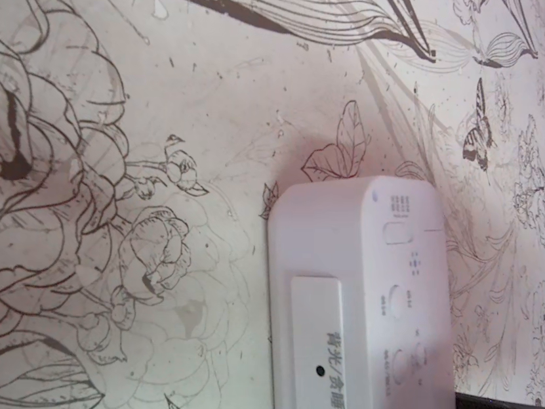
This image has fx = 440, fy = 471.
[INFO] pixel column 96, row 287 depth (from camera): 130 millimeters
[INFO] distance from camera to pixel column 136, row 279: 141 millimeters
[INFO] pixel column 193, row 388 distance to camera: 156 millimeters
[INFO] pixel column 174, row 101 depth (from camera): 160 millimeters
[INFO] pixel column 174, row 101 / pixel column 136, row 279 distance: 62 millimeters
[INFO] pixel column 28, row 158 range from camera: 118 millimeters
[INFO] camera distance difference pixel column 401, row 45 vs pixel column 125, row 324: 175 millimeters
